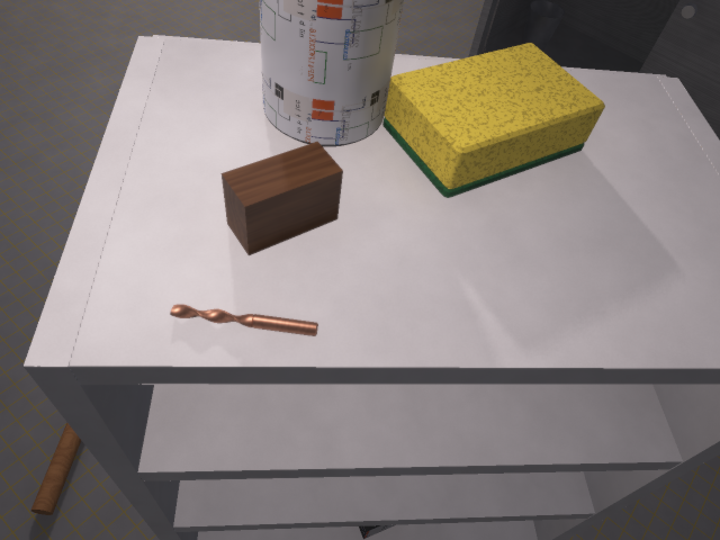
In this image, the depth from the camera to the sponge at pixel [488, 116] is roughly 302 millimeters.
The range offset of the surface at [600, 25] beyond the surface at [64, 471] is 811 millimeters.
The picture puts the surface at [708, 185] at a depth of 343 millimeters.
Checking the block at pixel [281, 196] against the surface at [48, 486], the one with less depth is the block at pixel [281, 196].
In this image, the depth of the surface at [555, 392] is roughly 397 millimeters.
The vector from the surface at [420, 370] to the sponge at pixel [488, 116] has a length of 146 millimeters.
